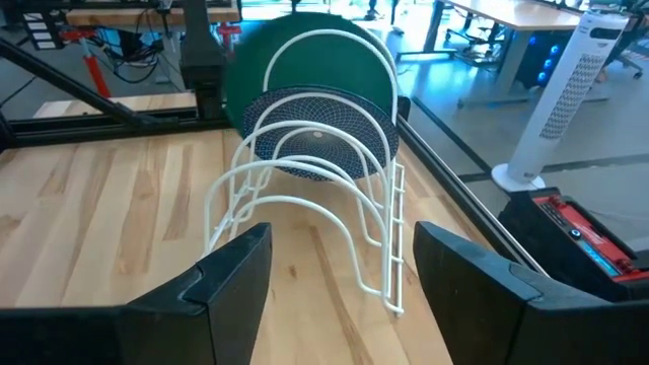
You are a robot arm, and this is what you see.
Measured from the camera, the farther of the spot at x=155, y=71 and the spot at x=127, y=133 is the spot at x=155, y=71.
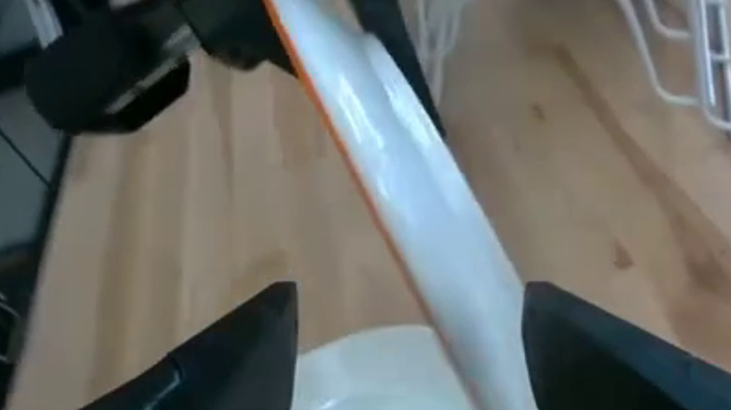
Measured from the camera, the farther of the spot at x=223, y=256 and the spot at x=131, y=61 is the spot at x=223, y=256.
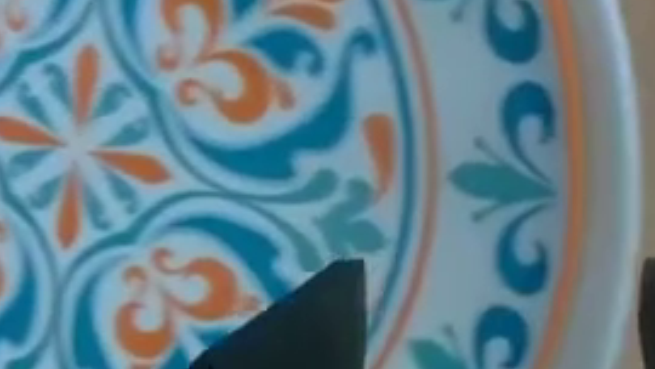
Measured from the camera, the farther of the spot at x=581, y=222 and the spot at x=399, y=309 is the spot at x=399, y=309.
